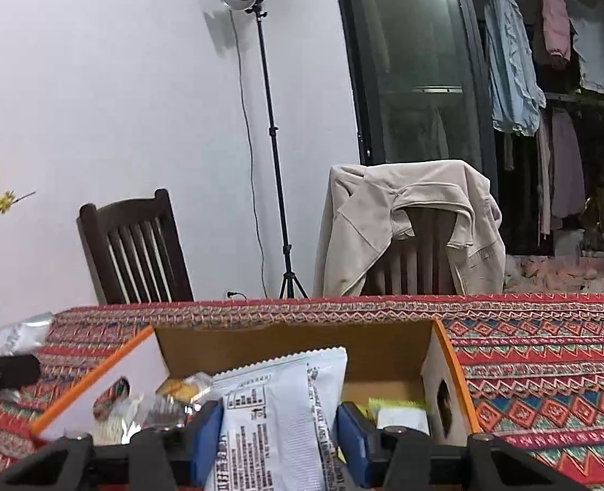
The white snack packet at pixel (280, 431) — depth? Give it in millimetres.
Approx. 115 millimetres
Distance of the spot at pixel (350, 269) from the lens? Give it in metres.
Approx. 1.19 metres
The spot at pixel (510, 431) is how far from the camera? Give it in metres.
Approx. 0.29 metres
